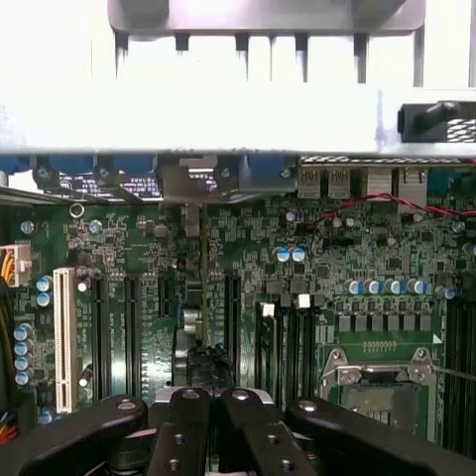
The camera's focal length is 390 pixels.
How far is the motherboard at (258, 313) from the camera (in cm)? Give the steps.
True span ≈ 27.5 cm
Edge pixels: (14, 301), (447, 323)
Span in pixels = √((447 − 14)² + (323 − 301)²) = 434 px
Depth = focal length × true span / span in pixels = 390 × 27.5 / 434 = 24.7 cm
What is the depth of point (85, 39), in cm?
25.3
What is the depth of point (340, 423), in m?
0.09
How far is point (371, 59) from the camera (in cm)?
26.0
